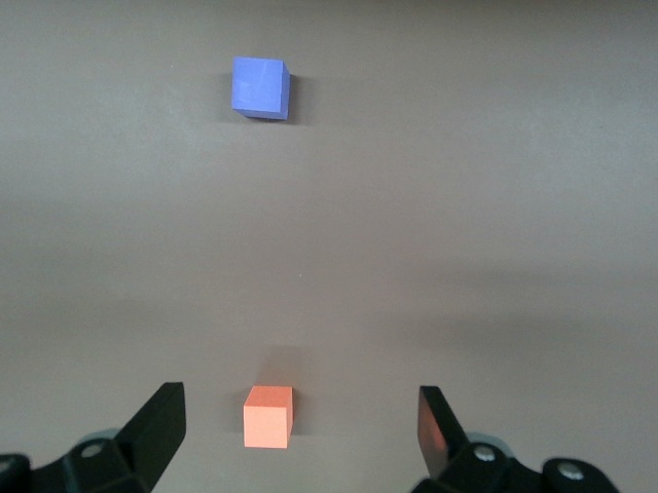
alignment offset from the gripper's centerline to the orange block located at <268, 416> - 2.8 inches left and 8.4 inches down
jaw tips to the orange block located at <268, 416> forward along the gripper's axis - 14.0 inches
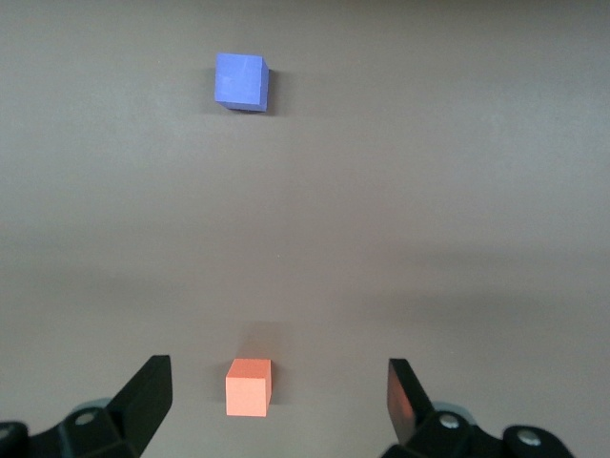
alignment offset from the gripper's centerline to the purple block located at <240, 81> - 2.8 inches left and 8.4 inches up
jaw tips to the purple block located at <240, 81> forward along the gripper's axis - 13.2 inches
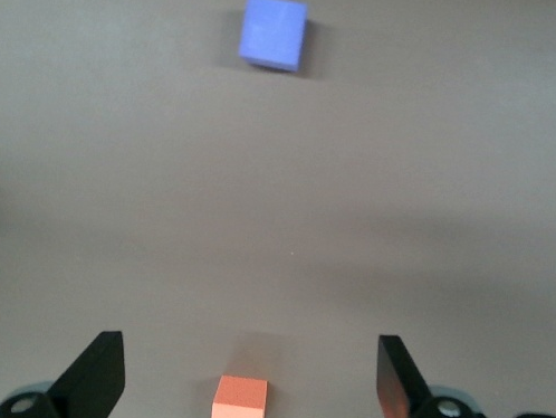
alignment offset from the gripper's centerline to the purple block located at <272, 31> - 0.1 inches right and 7.1 inches up
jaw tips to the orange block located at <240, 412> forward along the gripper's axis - 12.1 inches
